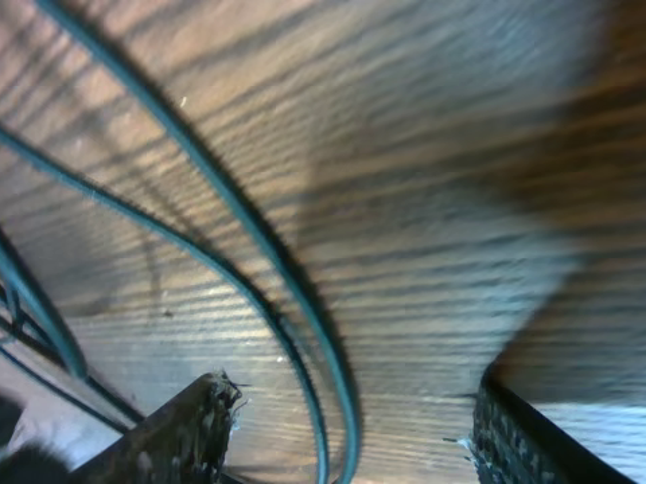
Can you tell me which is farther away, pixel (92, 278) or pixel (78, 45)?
Pixel (92, 278).
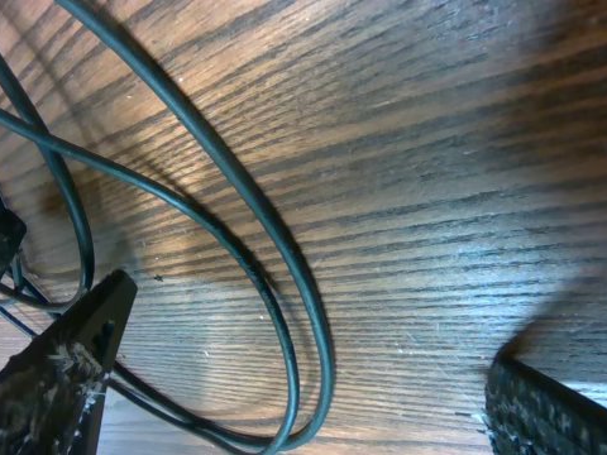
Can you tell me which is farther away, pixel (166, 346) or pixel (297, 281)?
Pixel (166, 346).
